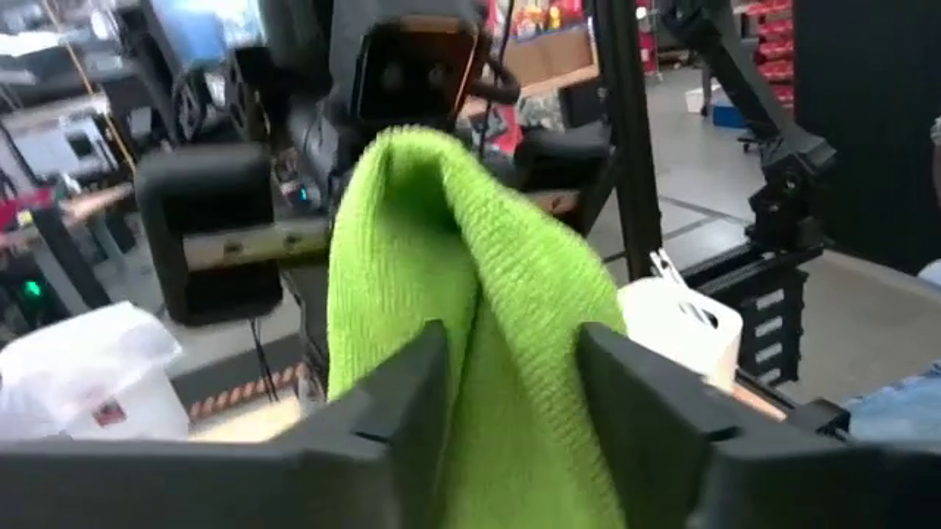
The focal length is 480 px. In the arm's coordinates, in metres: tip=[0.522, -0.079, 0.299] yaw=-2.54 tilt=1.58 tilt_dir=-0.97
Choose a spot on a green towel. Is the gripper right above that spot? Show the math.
Green towel: at (452, 254)
Spot straight below the gripper: (518, 353)
Offset right in the picture ≈ -0.010 m
Offset up in the picture ≈ 0.010 m
Picture right, in the arm's axes = (cos(yaw), sin(yaw)) = (cos(-2.54), sin(-2.54)) = (-0.824, -0.566)
Picture up, in the arm's axes = (-sin(yaw), cos(yaw)) = (0.566, -0.824)
Move = offset right · picture right + offset up · picture up = -0.010 · (-0.824, -0.566) + 0.010 · (0.566, -0.824) = (0.014, -0.003) m
New position = tip + move = (0.522, -0.079) + (0.014, -0.003) = (0.536, -0.082) m
Distance to move = √(0.014² + (-0.003)²) = 0.014 m
Lined up (within 0.02 m)? 0.014 < 0.02, so yes
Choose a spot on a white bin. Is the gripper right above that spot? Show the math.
White bin: at (697, 344)
Spot straight below the gripper: (518, 353)
Offset right in the picture ≈ 0.162 m
Offset up in the picture ≈ 0.344 m
Picture right, in the arm's axes = (cos(yaw), sin(yaw)) = (cos(-2.54), sin(-2.54)) = (-0.824, -0.566)
Picture up, in the arm's axes = (-sin(yaw), cos(yaw)) = (0.566, -0.824)
Move = offset right · picture right + offset up · picture up = 0.162 · (-0.824, -0.566) + 0.344 · (0.566, -0.824) = (0.061, -0.375) m
New position = tip + move = (0.522, -0.079) + (0.061, -0.375) = (0.583, -0.454) m
Distance to move = √(0.061² + (-0.375)²) = 0.380 m
Lined up (within 0.02 m)? 0.380 ≥ 0.02, so no
